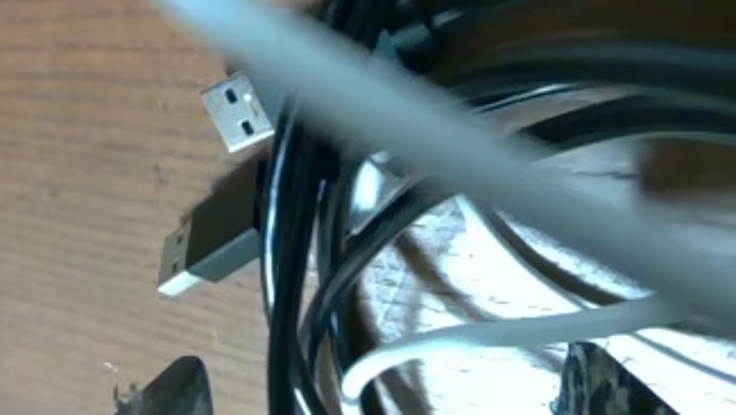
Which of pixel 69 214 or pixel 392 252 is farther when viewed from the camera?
pixel 69 214

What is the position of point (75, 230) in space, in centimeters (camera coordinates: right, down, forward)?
(-6.6, 0.5, 16.6)

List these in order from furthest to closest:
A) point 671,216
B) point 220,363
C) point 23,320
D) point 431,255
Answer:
point 23,320 → point 220,363 → point 431,255 → point 671,216

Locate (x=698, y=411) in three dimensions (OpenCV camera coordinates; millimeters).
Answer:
(53, 32, 119)

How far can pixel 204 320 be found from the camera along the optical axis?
0.524 feet

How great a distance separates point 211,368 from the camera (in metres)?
0.165

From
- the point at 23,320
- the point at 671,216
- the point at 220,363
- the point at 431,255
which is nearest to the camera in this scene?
the point at 671,216

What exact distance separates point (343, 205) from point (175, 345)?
6.5 cm

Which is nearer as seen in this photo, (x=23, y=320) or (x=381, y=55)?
(x=381, y=55)

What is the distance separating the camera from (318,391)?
146mm

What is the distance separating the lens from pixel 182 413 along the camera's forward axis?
0.289 feet

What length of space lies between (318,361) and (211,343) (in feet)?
0.101

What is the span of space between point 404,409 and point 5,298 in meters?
0.145

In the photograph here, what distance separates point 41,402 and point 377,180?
0.131 meters

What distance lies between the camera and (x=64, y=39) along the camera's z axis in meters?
0.145

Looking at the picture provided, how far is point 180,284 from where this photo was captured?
0.469ft

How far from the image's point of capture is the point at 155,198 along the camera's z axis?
0.496 ft

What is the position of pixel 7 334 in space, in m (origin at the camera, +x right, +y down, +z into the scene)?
(-0.094, 0.033, 0.194)

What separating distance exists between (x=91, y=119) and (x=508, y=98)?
89mm

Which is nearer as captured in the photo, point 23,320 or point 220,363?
point 220,363

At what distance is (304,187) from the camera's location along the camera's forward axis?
12.2 cm

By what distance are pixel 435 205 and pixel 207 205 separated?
0.048 meters

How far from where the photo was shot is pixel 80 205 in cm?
16.2
